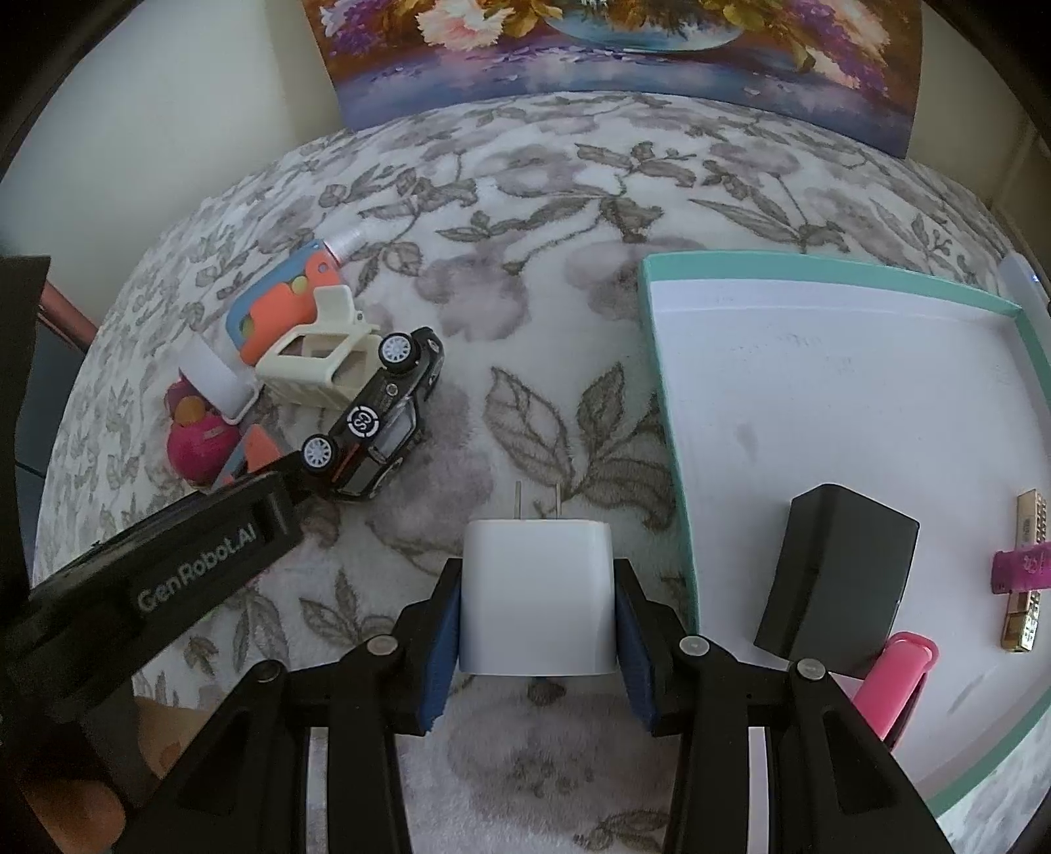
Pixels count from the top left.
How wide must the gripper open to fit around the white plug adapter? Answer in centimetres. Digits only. 3.9
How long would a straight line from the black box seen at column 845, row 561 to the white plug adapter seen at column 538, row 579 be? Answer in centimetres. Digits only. 8.5
